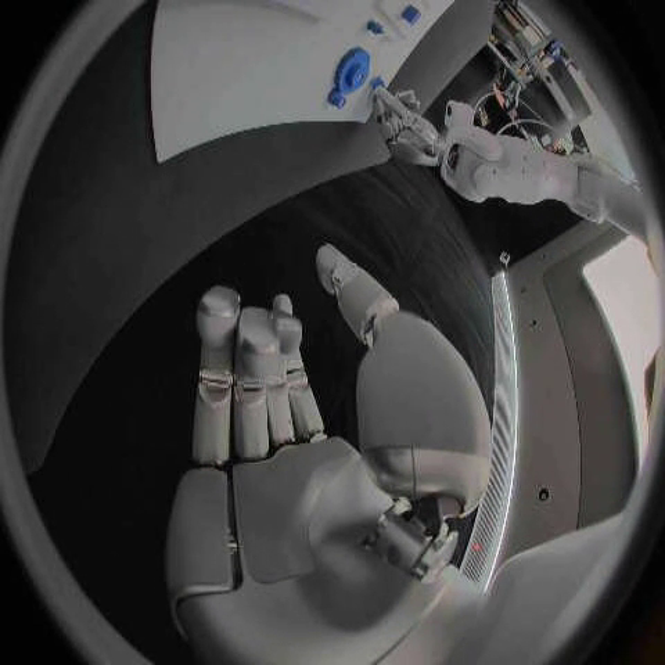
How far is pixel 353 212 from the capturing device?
1.050m

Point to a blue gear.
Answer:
(351, 65)

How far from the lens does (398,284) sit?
3.468ft

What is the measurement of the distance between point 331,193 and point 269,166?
90.4cm

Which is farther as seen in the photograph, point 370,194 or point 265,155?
point 370,194

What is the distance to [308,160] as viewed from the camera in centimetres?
29.9

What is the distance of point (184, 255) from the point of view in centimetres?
22.3

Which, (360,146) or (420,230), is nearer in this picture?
(360,146)

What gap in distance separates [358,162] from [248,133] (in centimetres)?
44.3

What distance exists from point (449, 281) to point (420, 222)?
0.497m

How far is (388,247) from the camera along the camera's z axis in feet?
3.659

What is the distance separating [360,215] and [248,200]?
0.970m

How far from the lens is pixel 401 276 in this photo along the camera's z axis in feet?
3.590

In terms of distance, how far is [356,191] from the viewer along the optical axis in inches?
44.24

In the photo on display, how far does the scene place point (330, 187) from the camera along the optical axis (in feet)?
3.328

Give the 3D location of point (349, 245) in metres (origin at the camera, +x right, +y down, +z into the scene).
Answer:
(0.118, -0.367, 0.957)

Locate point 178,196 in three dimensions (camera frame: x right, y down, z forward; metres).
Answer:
(-0.165, -0.120, 0.146)

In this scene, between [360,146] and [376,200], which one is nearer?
[360,146]
